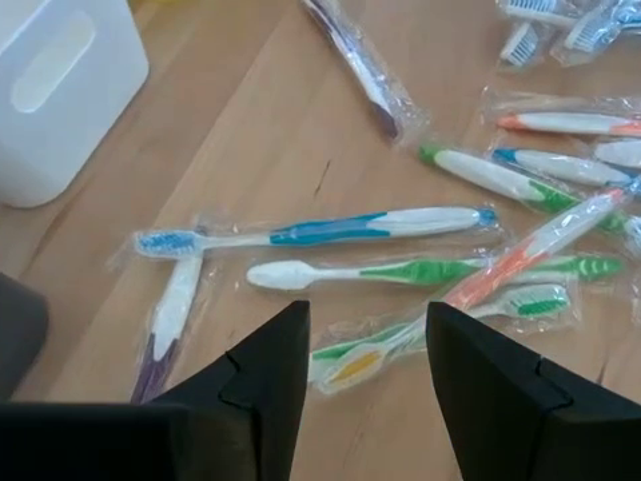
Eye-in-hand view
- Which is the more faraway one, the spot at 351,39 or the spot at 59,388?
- the spot at 351,39
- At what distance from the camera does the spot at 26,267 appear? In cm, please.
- approx. 22.7cm
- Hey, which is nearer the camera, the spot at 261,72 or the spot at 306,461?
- the spot at 306,461
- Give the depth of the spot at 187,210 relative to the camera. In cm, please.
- approx. 23.8cm
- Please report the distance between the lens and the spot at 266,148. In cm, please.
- approx. 25.2cm
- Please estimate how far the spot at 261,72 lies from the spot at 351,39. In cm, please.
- approx. 6.0cm
